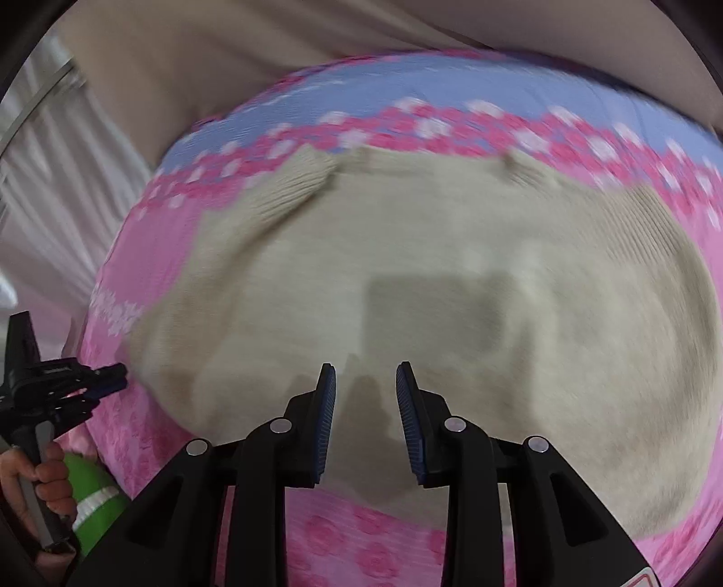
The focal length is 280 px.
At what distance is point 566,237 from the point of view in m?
0.150

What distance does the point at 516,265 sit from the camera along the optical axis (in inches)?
6.14

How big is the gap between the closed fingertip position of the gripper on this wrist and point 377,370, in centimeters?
2.7

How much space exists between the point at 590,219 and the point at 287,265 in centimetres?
23.2

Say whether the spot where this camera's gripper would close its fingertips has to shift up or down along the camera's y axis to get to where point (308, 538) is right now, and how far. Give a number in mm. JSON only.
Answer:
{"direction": "down", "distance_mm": 129}

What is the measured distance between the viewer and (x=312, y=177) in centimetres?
21.7

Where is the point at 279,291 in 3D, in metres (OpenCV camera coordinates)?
(-0.059, -0.009, 0.188)

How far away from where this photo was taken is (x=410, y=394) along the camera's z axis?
3.67 inches

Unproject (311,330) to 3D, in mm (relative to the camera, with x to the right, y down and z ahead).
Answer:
(-33, 17, 173)

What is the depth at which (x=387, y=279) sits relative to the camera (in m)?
0.174

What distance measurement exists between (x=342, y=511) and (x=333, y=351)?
0.110 meters

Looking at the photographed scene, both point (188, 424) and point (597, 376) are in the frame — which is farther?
point (188, 424)

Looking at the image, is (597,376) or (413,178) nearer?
(597,376)

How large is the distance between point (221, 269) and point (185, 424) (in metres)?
0.122

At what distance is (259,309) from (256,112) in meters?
0.443

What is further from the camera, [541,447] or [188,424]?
[188,424]

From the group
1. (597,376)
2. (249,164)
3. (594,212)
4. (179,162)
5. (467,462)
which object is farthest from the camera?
(179,162)

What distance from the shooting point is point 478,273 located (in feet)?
0.526

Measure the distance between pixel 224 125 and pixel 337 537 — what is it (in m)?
0.664

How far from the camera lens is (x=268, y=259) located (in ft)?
0.658

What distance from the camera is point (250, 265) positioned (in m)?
0.202

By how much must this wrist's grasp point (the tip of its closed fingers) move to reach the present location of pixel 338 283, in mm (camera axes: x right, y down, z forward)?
(-18, -50, 51)

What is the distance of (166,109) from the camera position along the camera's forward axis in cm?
43.2

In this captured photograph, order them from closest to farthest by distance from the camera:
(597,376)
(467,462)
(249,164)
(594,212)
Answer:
(467,462), (597,376), (594,212), (249,164)

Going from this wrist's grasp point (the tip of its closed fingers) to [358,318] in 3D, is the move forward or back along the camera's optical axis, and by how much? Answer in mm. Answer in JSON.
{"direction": "forward", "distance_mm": 41}

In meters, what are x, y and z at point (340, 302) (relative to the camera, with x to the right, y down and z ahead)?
(-0.015, -0.001, 0.176)

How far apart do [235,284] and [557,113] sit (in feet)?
1.302
